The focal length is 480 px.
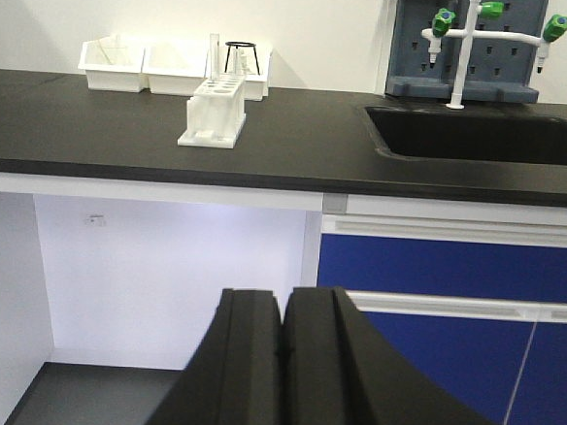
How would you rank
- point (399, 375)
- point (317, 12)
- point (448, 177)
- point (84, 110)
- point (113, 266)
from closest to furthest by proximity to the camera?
point (399, 375)
point (448, 177)
point (84, 110)
point (113, 266)
point (317, 12)

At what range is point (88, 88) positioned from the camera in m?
1.230

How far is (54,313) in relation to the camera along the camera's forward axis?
4.295ft

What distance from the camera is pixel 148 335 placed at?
1333mm

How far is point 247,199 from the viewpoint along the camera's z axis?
766 mm

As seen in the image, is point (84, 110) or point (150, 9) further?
point (150, 9)

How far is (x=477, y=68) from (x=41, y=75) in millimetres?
1231

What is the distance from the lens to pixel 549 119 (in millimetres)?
1220

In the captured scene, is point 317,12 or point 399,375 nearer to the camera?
point 399,375

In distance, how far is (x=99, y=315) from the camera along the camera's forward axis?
1310 mm

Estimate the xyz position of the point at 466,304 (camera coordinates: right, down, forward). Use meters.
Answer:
(0.318, 0.160, 0.850)

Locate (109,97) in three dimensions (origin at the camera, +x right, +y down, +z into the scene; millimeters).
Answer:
(-418, -277, 1150)

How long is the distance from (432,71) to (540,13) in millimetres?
309

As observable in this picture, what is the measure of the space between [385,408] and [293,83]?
1.401m

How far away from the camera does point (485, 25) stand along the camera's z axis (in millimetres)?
1295

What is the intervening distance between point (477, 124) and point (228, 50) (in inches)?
26.72

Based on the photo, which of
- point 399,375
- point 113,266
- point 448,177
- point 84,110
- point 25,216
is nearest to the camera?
point 399,375

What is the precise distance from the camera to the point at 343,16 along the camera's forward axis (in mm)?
1333

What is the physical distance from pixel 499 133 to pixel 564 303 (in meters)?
0.529

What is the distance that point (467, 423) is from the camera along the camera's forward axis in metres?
0.070

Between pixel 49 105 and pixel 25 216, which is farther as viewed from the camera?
pixel 25 216

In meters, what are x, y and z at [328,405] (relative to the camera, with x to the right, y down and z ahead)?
(0.007, 0.032, 0.081)

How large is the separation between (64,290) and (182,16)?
0.817m
